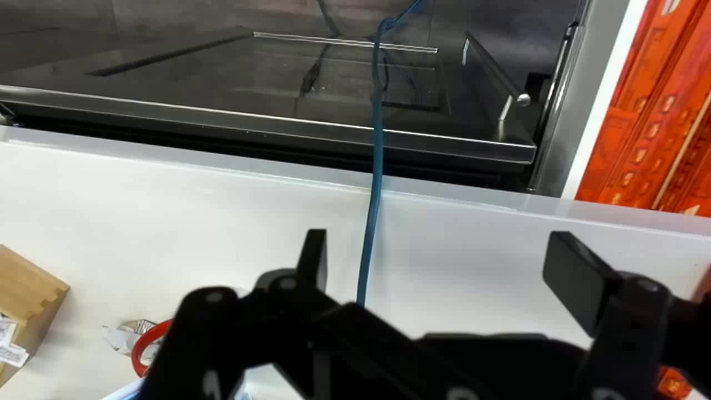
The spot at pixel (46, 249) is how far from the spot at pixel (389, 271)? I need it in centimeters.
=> 39.5 centimeters
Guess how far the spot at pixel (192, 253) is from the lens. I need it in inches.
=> 17.3 inches
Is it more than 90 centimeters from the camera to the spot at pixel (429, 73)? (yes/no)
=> no
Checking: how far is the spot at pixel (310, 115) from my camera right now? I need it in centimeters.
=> 44.0 centimeters
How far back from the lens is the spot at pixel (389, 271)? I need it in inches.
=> 16.0 inches
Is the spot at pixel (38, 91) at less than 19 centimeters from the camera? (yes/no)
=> no
